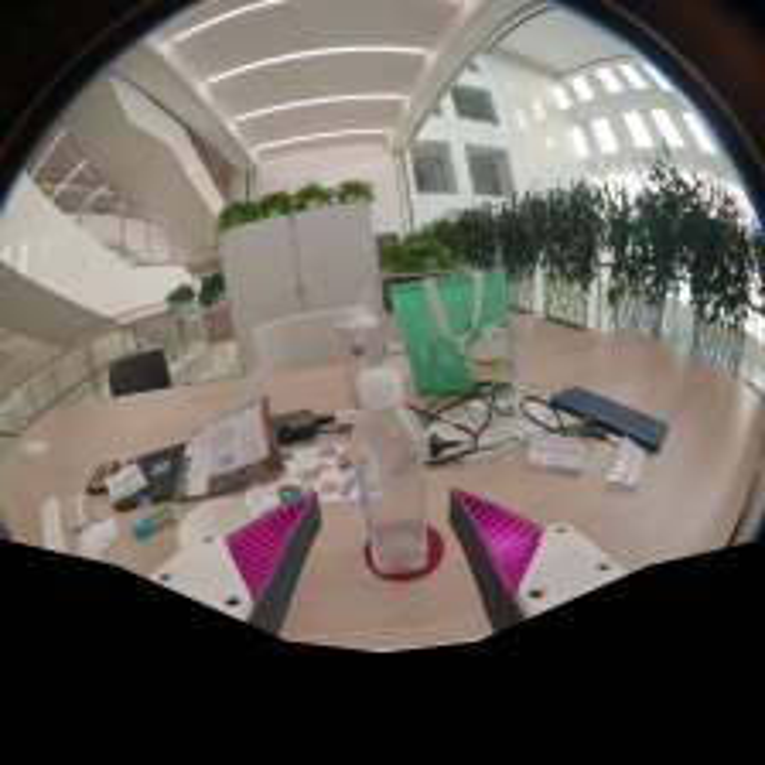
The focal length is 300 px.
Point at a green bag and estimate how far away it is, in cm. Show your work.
Pixel: (455, 329)
Endpoints: (404, 341), (509, 327)
Apparent size = sqrt((509 - 404)**2 + (341 - 327)**2) = 106 px
Actual size ~ 23.1 cm
Depth = focal length * actual size / apparent size = 300 * 23.1 / 106 = 65.4 cm
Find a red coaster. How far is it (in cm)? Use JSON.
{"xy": [435, 541], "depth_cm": 30.6}
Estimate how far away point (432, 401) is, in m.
0.643
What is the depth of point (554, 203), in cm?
218.0
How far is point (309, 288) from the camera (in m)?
2.732
